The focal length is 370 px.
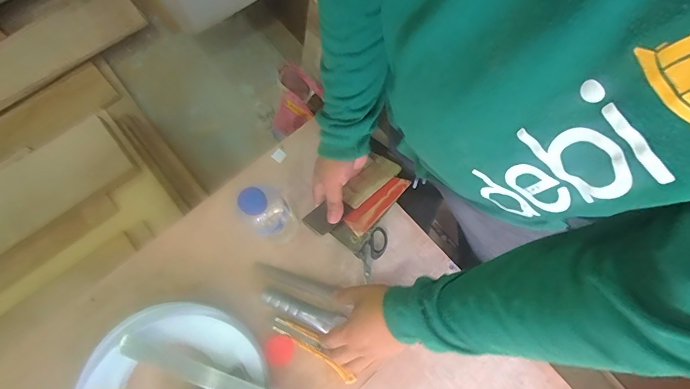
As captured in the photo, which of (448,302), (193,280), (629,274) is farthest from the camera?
(193,280)

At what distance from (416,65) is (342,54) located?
141 millimetres

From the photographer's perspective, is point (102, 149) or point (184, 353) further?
point (102, 149)

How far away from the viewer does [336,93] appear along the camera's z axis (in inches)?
17.57

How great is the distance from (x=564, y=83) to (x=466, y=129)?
0.09 m

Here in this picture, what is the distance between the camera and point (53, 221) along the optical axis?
2.922ft

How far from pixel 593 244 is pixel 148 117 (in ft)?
3.89

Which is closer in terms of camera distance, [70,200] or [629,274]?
[629,274]

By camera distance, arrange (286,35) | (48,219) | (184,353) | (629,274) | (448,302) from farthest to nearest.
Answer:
(286,35)
(48,219)
(184,353)
(448,302)
(629,274)

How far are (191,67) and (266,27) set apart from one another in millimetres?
310

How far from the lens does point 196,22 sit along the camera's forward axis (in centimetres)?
93.9

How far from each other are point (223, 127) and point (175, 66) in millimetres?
231

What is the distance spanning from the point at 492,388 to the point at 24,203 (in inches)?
42.92

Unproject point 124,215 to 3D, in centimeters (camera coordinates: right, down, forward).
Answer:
(-55.5, 5.3, 92.6)

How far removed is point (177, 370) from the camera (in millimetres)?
513

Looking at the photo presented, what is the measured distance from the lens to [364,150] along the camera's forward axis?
512mm

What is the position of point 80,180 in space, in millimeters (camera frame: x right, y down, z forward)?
(-667, -36, 933)

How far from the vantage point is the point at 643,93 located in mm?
166

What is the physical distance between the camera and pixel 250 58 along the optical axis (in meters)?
1.28

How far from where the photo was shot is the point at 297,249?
58.8cm

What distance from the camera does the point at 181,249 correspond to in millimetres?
578

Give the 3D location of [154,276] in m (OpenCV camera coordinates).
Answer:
(-0.296, 0.127, 0.572)

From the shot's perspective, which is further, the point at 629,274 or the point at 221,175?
the point at 221,175
